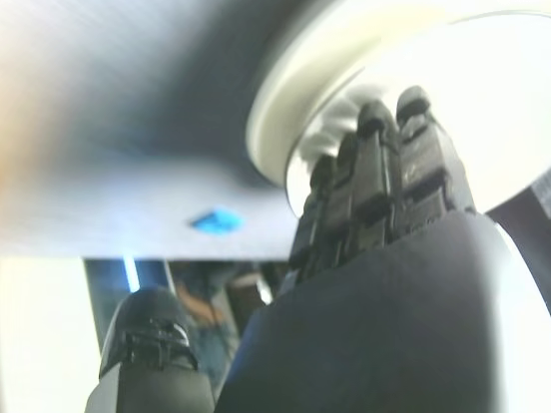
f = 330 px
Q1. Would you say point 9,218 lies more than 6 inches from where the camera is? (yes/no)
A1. Yes.

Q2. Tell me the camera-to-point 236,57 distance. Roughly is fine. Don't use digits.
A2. Six inches.

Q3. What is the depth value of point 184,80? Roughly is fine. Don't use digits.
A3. Six inches.

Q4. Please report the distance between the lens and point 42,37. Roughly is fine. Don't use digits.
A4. Four inches.

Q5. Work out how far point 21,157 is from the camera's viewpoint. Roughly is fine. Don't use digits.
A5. Six inches.

